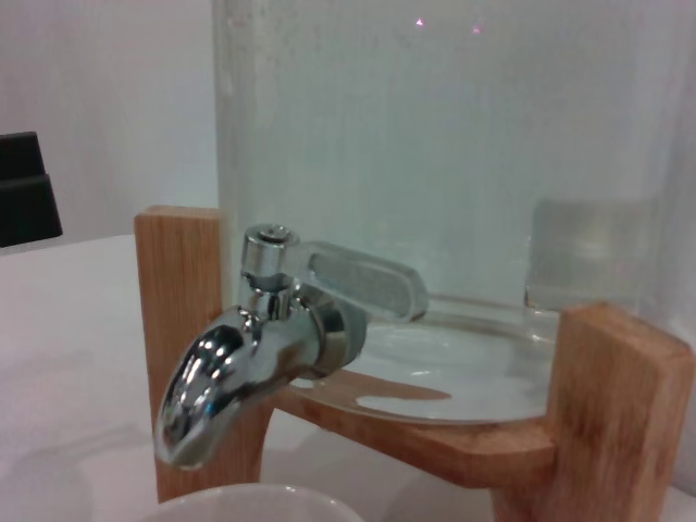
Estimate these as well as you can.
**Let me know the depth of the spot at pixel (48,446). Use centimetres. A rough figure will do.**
about 36 cm

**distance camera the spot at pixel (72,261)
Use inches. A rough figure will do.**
about 25 in

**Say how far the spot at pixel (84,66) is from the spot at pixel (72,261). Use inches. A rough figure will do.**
about 9 in

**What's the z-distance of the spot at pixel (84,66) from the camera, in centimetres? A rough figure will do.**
about 71 cm

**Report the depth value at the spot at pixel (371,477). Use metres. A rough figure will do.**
about 0.35 m

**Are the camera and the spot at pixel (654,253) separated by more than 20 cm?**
yes

